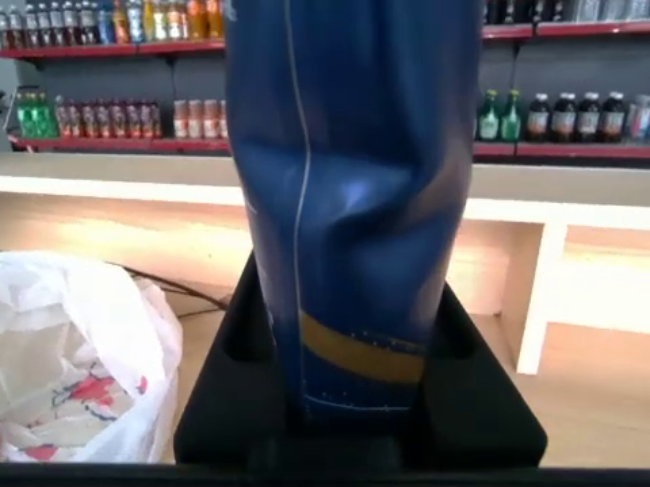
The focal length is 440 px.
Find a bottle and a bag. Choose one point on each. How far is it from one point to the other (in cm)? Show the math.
Bottle: at (591, 108), depth ≈ 151.8 cm
Bag: at (67, 333), depth ≈ 46.8 cm
Gap in the image plane ≈ 138.6 cm
Depth gap = 151.8 − 46.8 = 105.0 cm
Total distance = √(gap in the image plane² + depth gap²) = √(138.6² + 105.0²) = 173.9 cm
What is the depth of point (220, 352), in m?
0.081
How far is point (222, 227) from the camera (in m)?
0.595
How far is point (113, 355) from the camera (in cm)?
44.1
